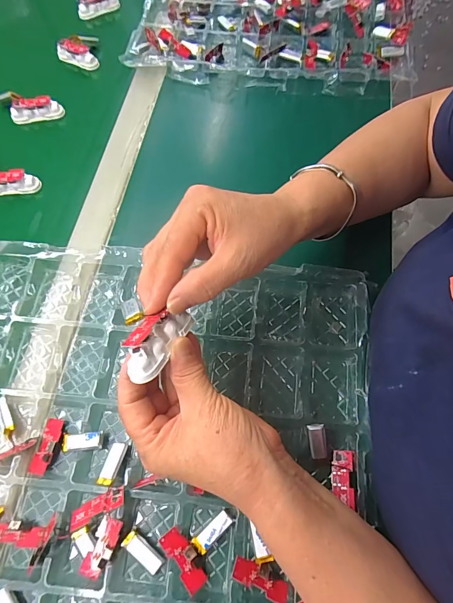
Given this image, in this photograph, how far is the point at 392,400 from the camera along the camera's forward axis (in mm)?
246

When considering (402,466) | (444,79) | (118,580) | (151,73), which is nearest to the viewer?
(402,466)

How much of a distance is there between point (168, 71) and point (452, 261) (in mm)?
423

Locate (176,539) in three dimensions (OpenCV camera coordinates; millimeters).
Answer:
(-37, 181, 259)

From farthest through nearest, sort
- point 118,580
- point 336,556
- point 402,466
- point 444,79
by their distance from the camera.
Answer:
point 444,79 → point 118,580 → point 402,466 → point 336,556

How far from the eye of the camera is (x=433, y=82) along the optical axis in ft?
5.329

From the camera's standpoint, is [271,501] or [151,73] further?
[151,73]

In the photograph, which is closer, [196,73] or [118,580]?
[118,580]

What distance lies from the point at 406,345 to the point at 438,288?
46mm

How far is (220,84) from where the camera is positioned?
19.03 inches

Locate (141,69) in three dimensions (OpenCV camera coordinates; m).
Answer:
(-0.106, -0.288, 0.472)

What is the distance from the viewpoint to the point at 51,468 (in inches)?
11.51

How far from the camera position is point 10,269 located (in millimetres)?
361

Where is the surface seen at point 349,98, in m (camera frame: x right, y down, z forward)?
(0.159, -0.257, 0.464)

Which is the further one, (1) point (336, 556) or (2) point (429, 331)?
(2) point (429, 331)

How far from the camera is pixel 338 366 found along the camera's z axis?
12.44 inches

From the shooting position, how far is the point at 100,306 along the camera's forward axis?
353 millimetres

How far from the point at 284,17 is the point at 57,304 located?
0.501 m

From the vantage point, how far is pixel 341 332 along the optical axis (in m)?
0.328

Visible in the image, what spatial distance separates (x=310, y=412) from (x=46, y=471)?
223 millimetres

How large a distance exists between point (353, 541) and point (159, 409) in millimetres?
150

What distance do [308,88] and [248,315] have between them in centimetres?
33.2

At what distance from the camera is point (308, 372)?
0.306 metres
